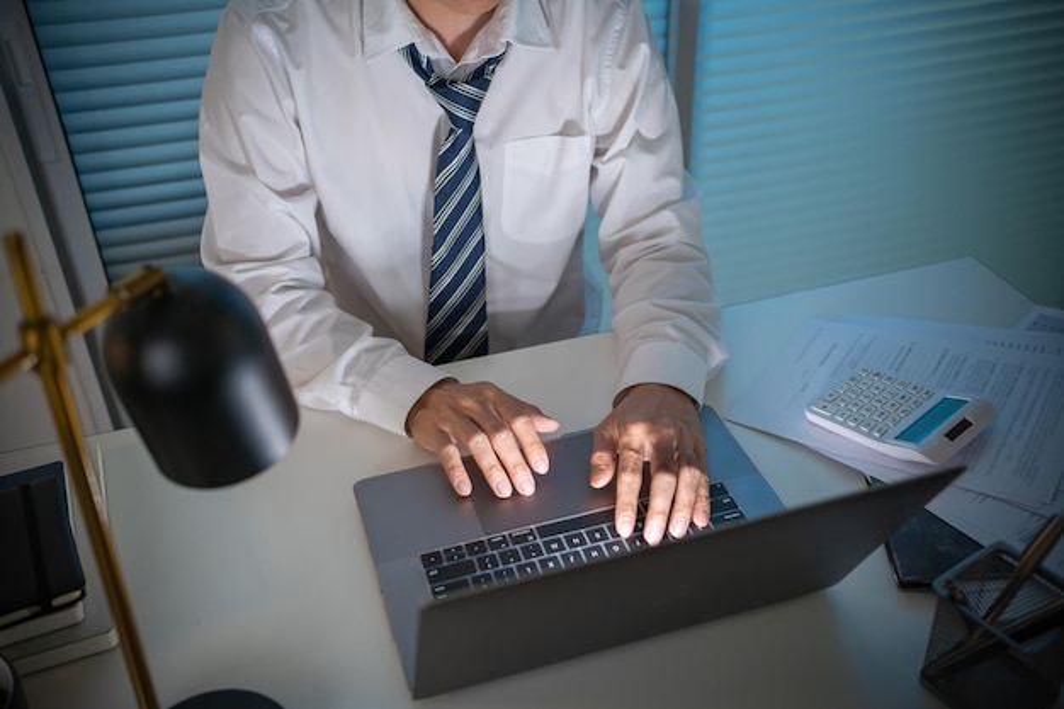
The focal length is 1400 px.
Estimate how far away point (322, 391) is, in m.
1.264
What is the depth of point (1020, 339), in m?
1.311
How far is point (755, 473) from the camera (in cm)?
116.4
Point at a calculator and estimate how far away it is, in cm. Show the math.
Pixel: (899, 415)
Endpoints: (809, 403), (984, 427)
Size in pixels = sqrt((984 - 809)**2 + (427 - 403)**2) = 177 px
True size ~ 15.2 cm
Depth = focal length * true size / size in pixels = 1400 * 15.2 / 177 = 120.2 cm
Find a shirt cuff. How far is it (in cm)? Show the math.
Pixel: (668, 368)
Endpoints: (621, 366), (718, 369)
Size in pixels = sqrt((718 - 621)**2 + (369 - 366)**2) = 97 px
True size ~ 8.8 cm
Depth = focal length * true size / size in pixels = 1400 * 8.8 / 97 = 127.0 cm
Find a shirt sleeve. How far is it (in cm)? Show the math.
Pixel: (288, 235)
Endpoints: (220, 24), (362, 419)
Size in pixels = sqrt((362 - 220)**2 + (419 - 24)**2) = 420 px
True size ~ 39.8 cm
Depth = focal length * true size / size in pixels = 1400 * 39.8 / 420 = 132.7 cm
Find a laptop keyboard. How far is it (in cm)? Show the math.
Pixel: (548, 548)
Endpoints: (425, 575), (738, 507)
Size in pixels = sqrt((738 - 425)**2 + (575 - 507)**2) = 320 px
True size ~ 24.8 cm
Depth = focal length * true size / size in pixels = 1400 * 24.8 / 320 = 108.5 cm
